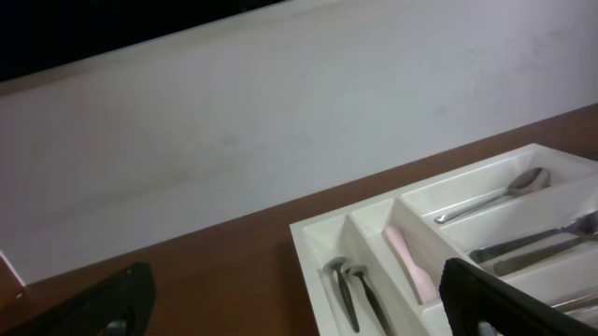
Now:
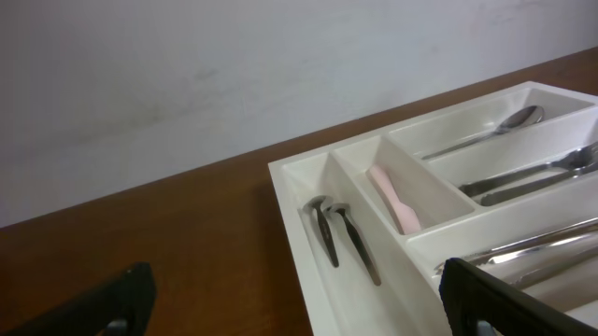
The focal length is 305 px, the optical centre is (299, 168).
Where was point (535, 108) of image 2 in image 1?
[541, 170]
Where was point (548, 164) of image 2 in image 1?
[559, 229]
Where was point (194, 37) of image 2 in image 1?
[222, 107]
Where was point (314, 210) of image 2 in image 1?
[334, 272]
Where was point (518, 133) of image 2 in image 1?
[526, 198]
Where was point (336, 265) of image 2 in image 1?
[357, 330]
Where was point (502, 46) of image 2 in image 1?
[505, 105]
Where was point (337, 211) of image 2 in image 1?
[356, 274]
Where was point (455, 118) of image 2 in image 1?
[465, 179]
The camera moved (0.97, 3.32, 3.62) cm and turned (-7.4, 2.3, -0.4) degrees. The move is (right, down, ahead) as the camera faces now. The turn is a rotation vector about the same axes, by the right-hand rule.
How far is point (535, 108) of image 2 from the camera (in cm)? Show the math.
In image 1: (541, 170)
Lens distortion: small
Corrected for the turn = (541, 170) rotated by (7.4, -2.3, 0.4) degrees = (523, 133)
Shift in y = 133 − 108 = 25 px
Pixels from centre = 133 − 168 = -35 px
Depth = (focal length × move down − pixels from centre × move ahead) / shift = (305 × 3.32 − (-35) × 3.62) / 25 = (1012.6 − (-126.7)) / 25 = 1139.3 / 25 = 45.6 cm
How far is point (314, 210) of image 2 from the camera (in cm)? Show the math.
In image 1: (334, 272)
Lens distortion: small
Corrected for the turn = (334, 272) rotated by (7.4, -2.3, 0.4) degrees = (320, 230)
Shift in y = 230 − 210 = 20 px
Pixels from centre = 230 − 168 = 62 px
Depth = (focal length × move down − pixels from centre × move ahead) / shift = (305 × 3.32 − 62 × 3.62) / 20 = (1012.6 − 224.44) / 20 = 788.16 / 20 = 39.4 cm
